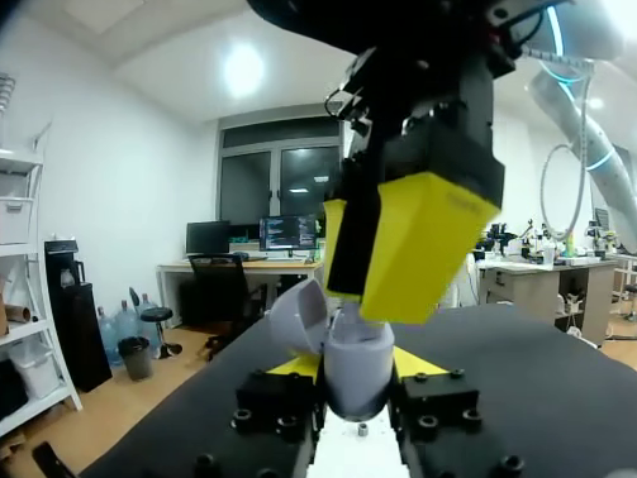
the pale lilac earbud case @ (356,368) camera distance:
7.4 centimeters
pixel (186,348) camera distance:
206.5 centimeters
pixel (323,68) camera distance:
214.2 centimeters
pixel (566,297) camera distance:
113.2 centimeters
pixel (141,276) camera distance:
216.2 centimeters
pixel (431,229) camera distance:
5.4 centimeters
